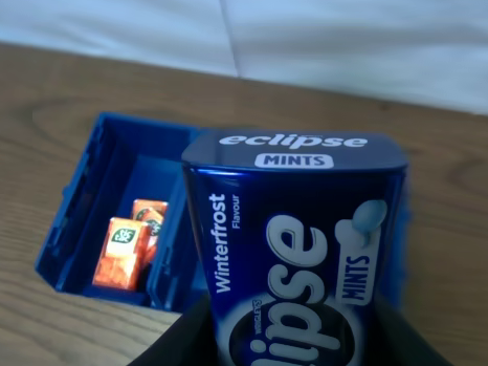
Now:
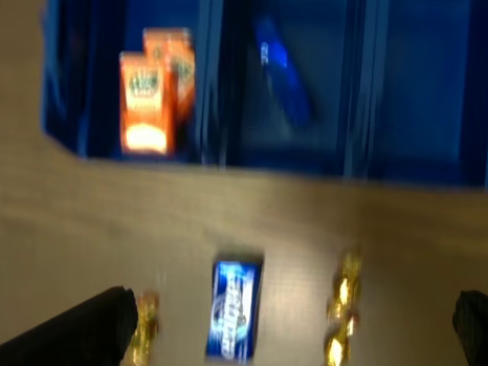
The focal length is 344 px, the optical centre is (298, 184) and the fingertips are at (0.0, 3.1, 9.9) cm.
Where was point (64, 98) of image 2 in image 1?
[60, 244]
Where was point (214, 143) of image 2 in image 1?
[161, 290]
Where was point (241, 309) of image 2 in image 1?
out of view
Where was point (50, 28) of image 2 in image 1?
[68, 195]
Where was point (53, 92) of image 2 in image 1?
[53, 240]
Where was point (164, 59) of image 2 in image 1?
[143, 222]
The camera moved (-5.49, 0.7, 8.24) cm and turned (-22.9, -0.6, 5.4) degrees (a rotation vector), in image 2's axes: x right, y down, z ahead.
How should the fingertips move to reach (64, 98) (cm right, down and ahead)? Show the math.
Same point in image 1: (60, 244)
Lens distortion: small, but the point shifts too little to triangulate reliably
Depth ~ 21.4 cm
Right of the camera ~ -14.7 cm
Down from the camera ~ -5.4 cm
From the fingertips = (right, down, depth) - fingertips = (-14.7, -5.4, 21.4) - (0.0, 3.1, 9.9) = (-14.7, -8.5, 11.5) cm
Would the fingertips close on that exact spot? no
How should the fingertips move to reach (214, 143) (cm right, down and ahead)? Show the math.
Same point in image 1: (161, 290)
Lens distortion: small
Corrected for the turn = (161, 290) rotated by (22.9, 0.6, -5.4) degrees = (175, 161)
Shift in x = 175 - 214 = -39 px
Pixels from centre = 175 - 298 = -123 px
Depth = (focal length * move right - pixels from centre * move ahead) / shift = (344 * (-5.49) - (-123) * 8.24) / (-39) = (-1888.56 - (-1013.52)) / (-39) = -875.04 / (-39) = 22.4 cm
Right of the camera = (x - centre x) * depth / focal length = (214 - 298) * 22.4 / 344 = -5.5 cm
Down from the camera = (y - centre y) * depth / focal length = (143 - 184) * 22.4 / 344 = -2.7 cm
From the fingertips = (right, down, depth) - fingertips = (-5.5, -2.7, 22.4) - (0.0, 3.1, 9.9) = (-5.5, -5.8, 12.5) cm
Would the fingertips close on that exact spot? no
